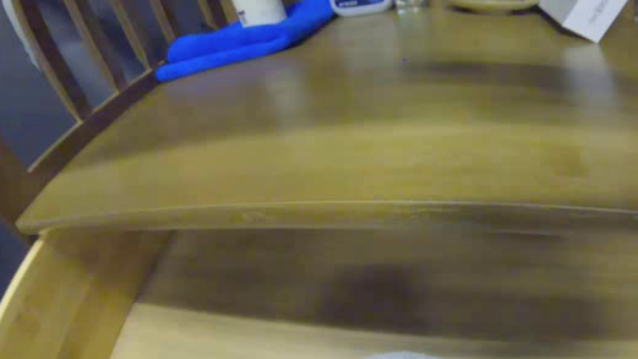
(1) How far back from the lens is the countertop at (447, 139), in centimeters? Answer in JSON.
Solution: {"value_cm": 13.9}
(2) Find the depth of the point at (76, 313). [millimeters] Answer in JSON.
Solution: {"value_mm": 221}
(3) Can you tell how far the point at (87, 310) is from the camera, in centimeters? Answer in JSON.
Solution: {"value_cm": 23.1}
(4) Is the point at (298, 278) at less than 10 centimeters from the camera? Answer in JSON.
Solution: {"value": false}
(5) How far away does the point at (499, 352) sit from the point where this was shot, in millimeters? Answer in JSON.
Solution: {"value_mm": 172}
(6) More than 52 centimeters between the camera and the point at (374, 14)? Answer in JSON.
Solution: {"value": false}
